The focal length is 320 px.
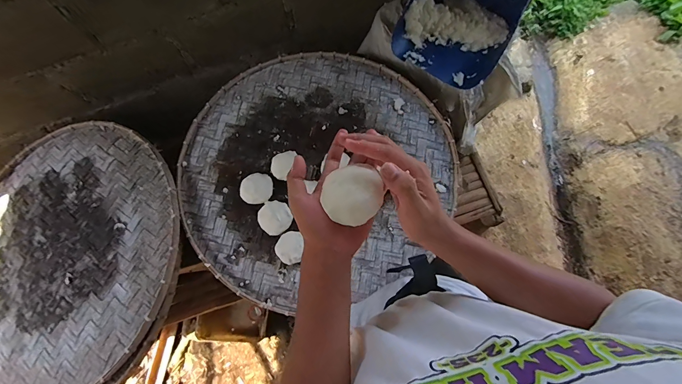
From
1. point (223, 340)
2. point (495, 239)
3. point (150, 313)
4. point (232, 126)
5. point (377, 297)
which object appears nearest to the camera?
point (377, 297)

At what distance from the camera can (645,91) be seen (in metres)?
1.677

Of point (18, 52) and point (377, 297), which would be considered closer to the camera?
point (377, 297)

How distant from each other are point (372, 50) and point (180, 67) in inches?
23.32

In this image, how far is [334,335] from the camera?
37.0 cm

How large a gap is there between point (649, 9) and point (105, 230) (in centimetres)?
276.5

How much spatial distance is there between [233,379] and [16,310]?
774 millimetres

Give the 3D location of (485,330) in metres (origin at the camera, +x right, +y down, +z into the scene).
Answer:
(0.129, 0.123, 0.283)

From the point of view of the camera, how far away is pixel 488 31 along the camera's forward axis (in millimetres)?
948

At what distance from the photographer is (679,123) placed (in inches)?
63.15

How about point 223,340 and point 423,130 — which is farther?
point 223,340

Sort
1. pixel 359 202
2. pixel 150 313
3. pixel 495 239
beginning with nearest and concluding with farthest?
pixel 359 202 → pixel 150 313 → pixel 495 239

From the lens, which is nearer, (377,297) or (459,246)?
(459,246)

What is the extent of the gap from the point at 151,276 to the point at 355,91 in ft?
2.322

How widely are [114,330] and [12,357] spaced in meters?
0.284

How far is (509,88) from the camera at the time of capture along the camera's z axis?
1029 millimetres

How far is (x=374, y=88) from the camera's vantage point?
912 mm

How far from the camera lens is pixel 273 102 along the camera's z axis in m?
0.907

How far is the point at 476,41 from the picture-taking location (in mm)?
956

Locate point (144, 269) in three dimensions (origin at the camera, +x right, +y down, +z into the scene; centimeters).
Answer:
(-46.4, 18.4, 75.1)

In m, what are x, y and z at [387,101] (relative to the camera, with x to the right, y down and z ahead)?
(0.130, -0.256, 0.897)

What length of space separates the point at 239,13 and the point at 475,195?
903 mm

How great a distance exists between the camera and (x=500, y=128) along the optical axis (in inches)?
62.66
